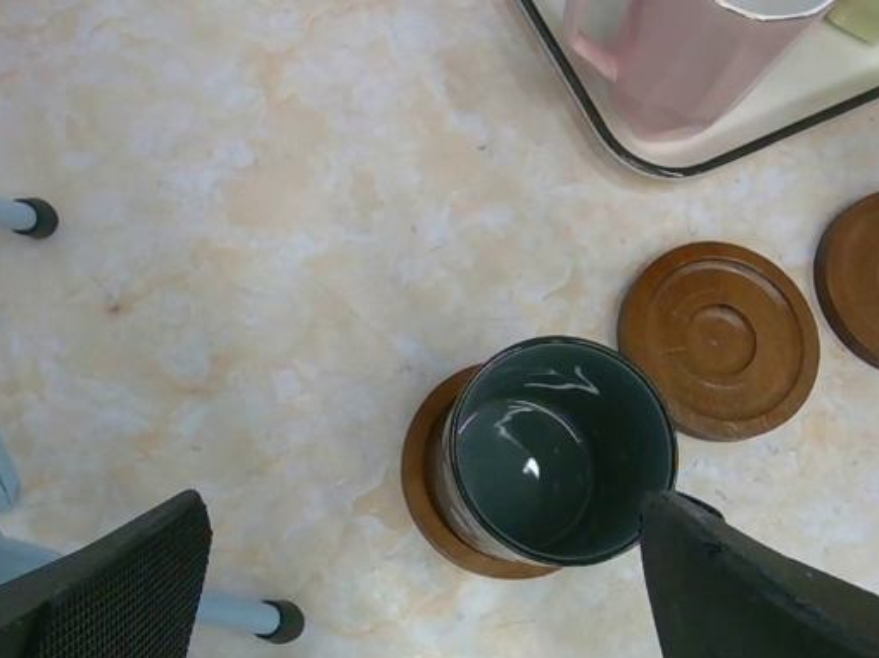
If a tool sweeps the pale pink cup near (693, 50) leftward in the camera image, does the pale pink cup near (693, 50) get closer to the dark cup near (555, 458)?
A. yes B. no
A. yes

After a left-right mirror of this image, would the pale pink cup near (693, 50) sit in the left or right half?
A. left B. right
A. left

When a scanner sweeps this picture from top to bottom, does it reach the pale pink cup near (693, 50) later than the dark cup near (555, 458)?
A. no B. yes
A. no

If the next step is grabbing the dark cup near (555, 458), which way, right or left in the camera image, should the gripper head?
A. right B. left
A. right

